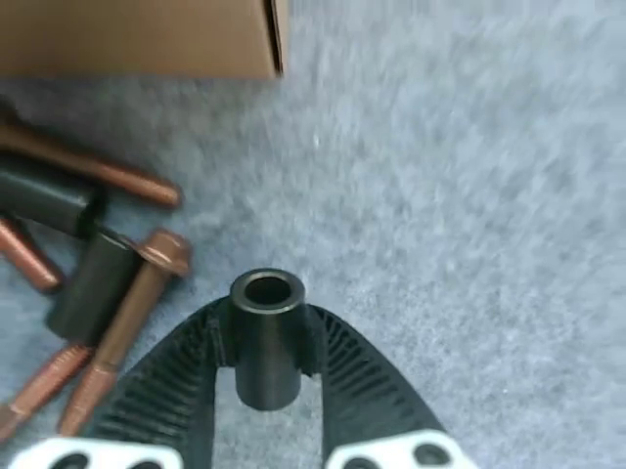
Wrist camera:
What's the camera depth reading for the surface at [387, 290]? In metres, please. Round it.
Approx. 0.15m.
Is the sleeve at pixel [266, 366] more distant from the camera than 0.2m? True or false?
False.
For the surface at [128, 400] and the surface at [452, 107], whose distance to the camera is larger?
The surface at [452, 107].
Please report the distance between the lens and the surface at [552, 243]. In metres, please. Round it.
Approx. 0.15m.
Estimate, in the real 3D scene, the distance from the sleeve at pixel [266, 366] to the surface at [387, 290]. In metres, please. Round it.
Approx. 0.06m.
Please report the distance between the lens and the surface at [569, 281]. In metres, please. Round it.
Approx. 0.15m.
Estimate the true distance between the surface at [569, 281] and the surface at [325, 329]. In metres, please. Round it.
Approx. 0.09m.
